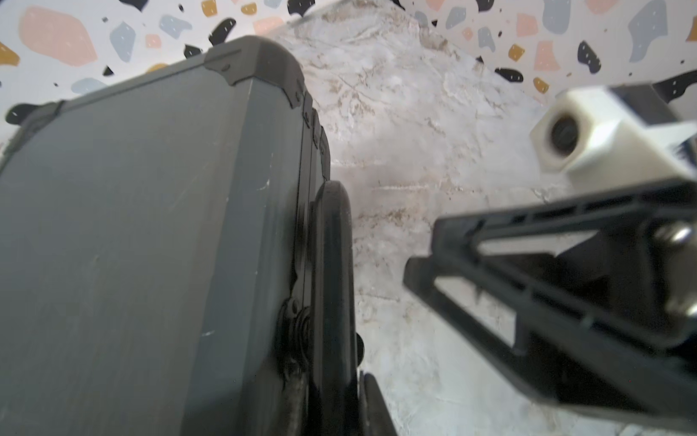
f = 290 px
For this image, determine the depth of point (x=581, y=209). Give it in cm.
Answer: 10.1 cm
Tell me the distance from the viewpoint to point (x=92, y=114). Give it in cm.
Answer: 17.9 cm
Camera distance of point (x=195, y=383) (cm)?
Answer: 8.2 cm
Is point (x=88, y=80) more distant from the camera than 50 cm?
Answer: no
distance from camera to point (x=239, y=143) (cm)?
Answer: 12.5 cm
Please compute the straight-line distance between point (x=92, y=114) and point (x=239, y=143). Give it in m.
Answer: 0.134 m
